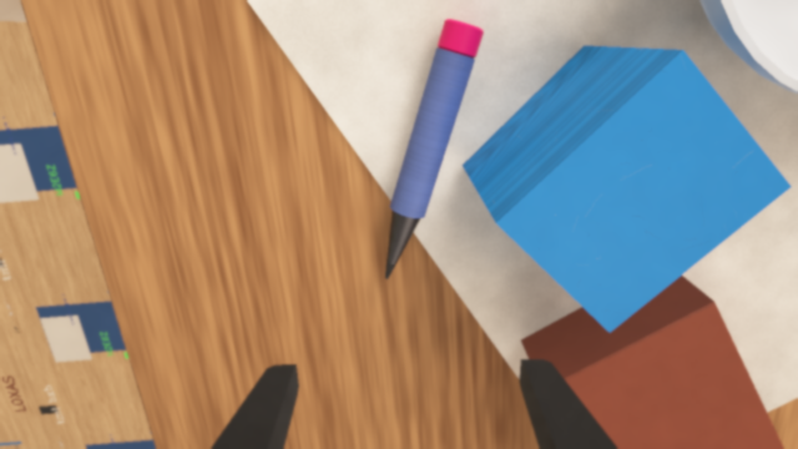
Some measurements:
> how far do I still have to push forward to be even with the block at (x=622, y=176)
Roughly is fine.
Depth-wise, along the approach, the block at (x=622, y=176) lies in front of the fingers by 8 cm.
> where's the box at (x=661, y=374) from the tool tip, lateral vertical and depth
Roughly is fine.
My fingers reach the box at (x=661, y=374) once I move 12 cm to the right, 9 cm down and 12 cm forward.
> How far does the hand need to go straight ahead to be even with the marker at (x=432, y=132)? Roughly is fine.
Only counting the approach direction, the marker at (x=432, y=132) is forward of the fingertip plane by 15 cm.
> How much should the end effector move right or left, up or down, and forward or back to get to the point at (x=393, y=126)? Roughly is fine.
To bring the fingertips to the point at (x=393, y=126), the gripper must move 0 cm to the left, 1 cm up and 16 cm forward.
